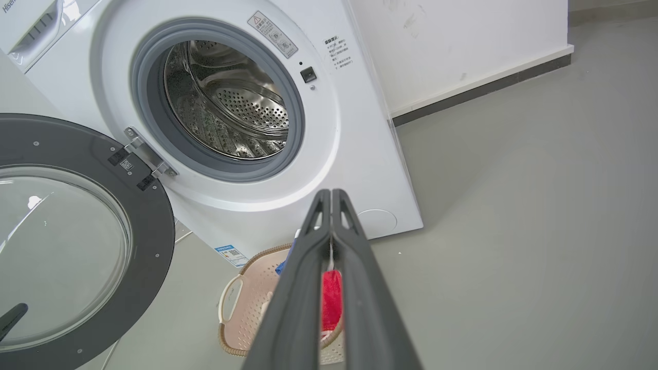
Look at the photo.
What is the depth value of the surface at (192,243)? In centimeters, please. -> 115.4 centimeters
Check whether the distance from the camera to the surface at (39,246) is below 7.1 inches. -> No
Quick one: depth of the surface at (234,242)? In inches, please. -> 29.2 inches
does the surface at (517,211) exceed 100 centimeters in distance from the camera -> No
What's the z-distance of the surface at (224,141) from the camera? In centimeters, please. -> 83.6 centimeters
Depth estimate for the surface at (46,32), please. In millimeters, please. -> 408 millimeters
